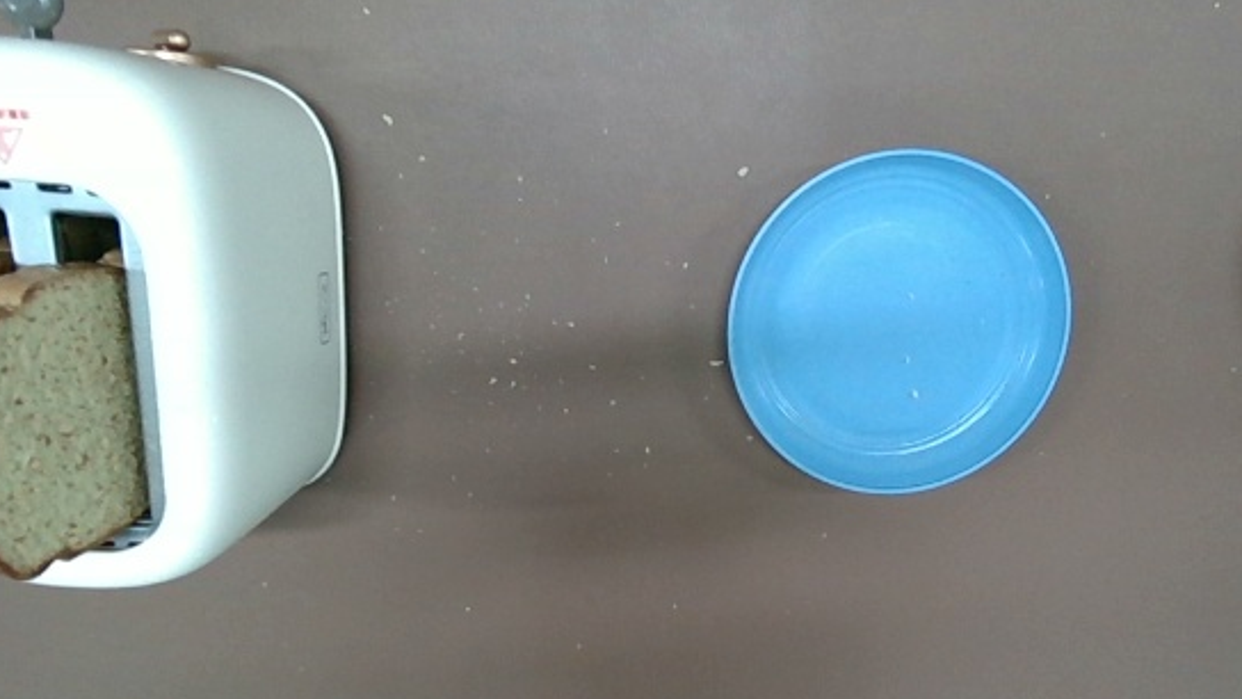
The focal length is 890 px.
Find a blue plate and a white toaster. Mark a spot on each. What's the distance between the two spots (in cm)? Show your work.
Blue plate: pixel (898, 320), depth ≈ 52.1 cm
White toaster: pixel (231, 282), depth ≈ 36.5 cm
Gap across the image ≈ 31.0 cm
Depth gap = 52.1 − 36.5 = 15.6 cm
Distance = √(gap across the image² + depth gap²) = √(31.0² + 15.6²) = 34.7 cm
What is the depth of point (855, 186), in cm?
49.4
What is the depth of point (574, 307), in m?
0.51
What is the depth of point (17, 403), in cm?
31.0
